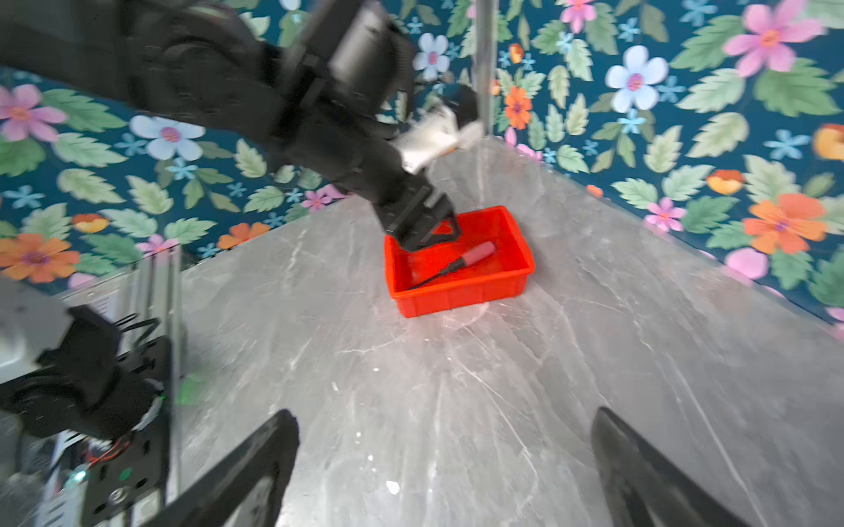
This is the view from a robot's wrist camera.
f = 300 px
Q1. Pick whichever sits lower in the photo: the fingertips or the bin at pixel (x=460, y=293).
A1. the fingertips

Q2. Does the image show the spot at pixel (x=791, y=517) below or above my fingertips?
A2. below

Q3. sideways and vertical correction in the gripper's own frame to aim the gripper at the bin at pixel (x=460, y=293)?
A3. right by 0.038 m, then down by 0.134 m

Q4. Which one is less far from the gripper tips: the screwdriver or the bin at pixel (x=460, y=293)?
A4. bin

